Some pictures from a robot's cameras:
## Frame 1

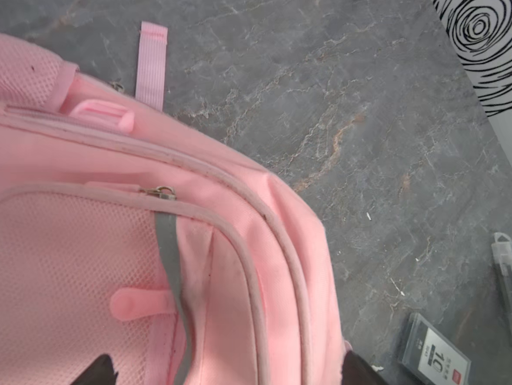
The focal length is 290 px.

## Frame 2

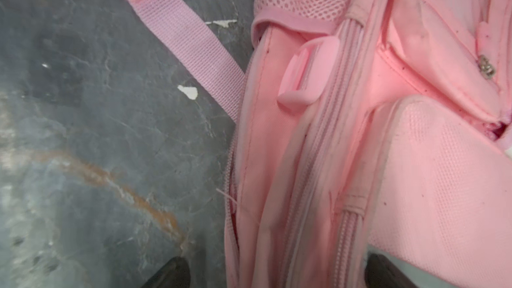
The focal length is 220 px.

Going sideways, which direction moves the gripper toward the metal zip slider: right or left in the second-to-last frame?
left
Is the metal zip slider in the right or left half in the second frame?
right
